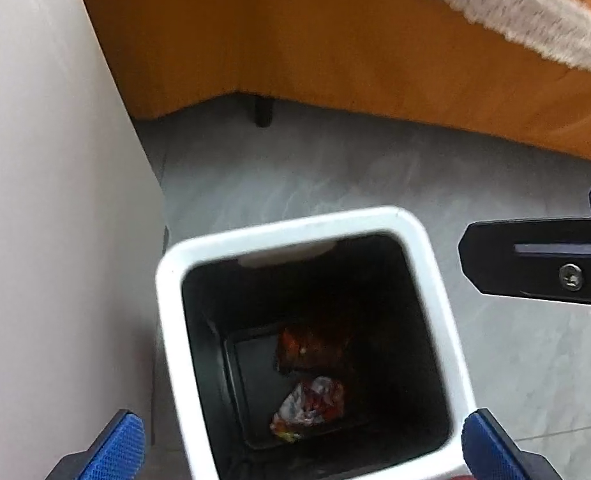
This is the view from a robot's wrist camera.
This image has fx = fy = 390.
> Depth of the spot at pixel 19,145 from the viewer? Use inches.
approximately 7.0 inches
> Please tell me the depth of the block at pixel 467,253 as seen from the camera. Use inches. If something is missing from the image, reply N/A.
N/A
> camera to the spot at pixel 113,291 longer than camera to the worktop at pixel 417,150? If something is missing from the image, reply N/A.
N/A
> what depth is the orange bed at pixel 426,36 at
Use inches. If something is missing from the image, reply N/A.
approximately 16.2 inches
> Find the white square trash bin and give the pixel. If something is missing from the image, reply N/A.
184,367
> In this picture, how far from the camera is the spot at pixel 311,100? Use inches.
approximately 22.2 inches
